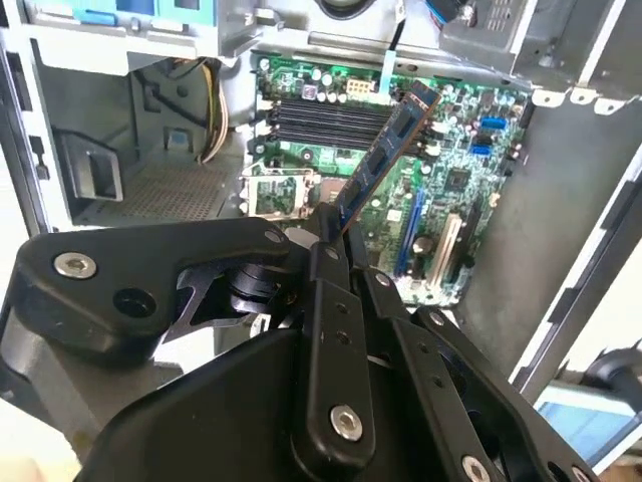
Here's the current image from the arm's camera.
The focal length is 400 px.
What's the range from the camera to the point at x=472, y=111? Roughly 35.0 cm from the viewpoint.
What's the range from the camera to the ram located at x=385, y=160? Roughly 13.6 cm from the viewpoint.
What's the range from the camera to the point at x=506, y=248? Roughly 38.1 cm from the viewpoint.
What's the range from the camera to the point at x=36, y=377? Roughly 6.7 cm from the viewpoint.
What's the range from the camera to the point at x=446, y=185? Roughly 38.6 cm from the viewpoint.
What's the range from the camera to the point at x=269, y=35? Roughly 32.0 cm from the viewpoint.
